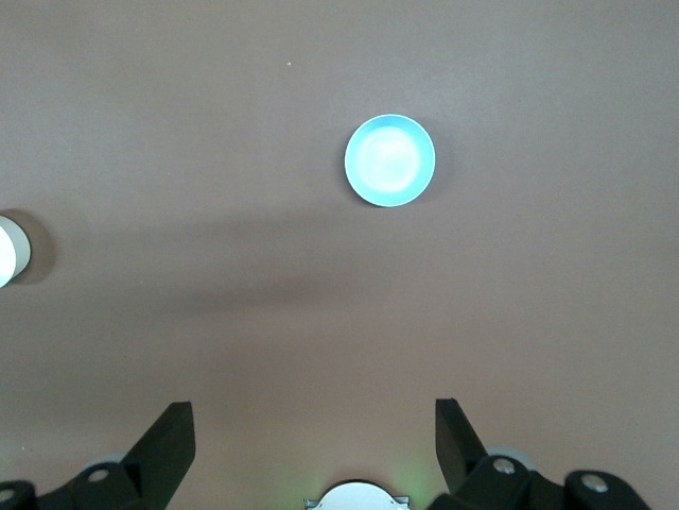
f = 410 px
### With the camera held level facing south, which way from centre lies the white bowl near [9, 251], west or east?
East

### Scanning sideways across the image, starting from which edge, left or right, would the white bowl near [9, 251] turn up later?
Right

